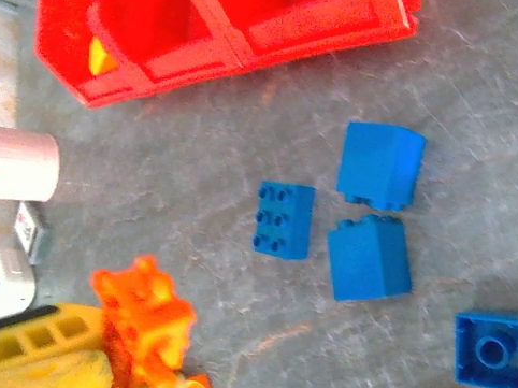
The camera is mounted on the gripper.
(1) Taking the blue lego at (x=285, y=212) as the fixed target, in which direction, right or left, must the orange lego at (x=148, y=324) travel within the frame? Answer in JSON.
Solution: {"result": "right"}
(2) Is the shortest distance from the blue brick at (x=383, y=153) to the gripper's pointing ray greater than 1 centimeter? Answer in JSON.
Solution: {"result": true}
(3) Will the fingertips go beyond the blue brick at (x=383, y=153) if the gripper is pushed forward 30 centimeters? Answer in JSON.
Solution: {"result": true}
